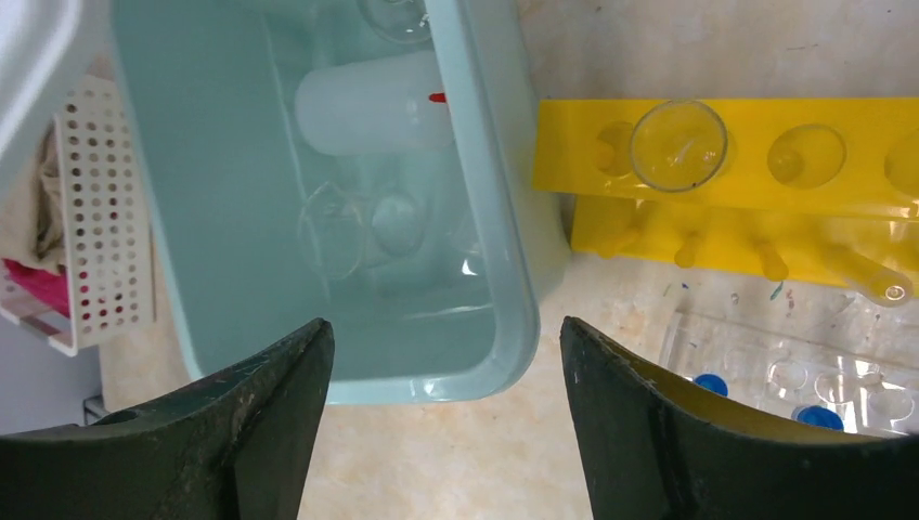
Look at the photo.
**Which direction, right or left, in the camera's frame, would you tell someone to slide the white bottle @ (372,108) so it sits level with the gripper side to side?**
right

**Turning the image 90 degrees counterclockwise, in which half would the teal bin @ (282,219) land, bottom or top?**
bottom

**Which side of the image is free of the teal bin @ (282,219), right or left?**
right

